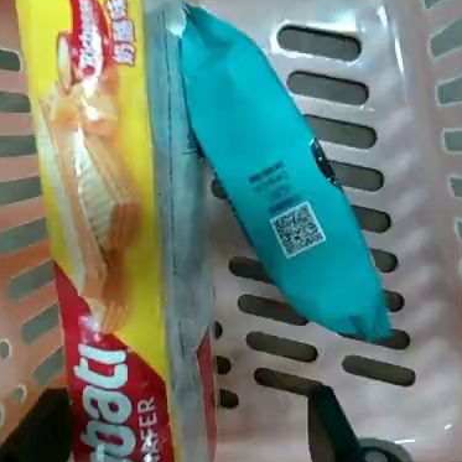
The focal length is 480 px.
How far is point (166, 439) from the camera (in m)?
0.133
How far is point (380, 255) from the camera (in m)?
0.209
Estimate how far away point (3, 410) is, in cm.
15.2
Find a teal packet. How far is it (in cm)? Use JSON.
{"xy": [261, 149], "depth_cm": 15.8}
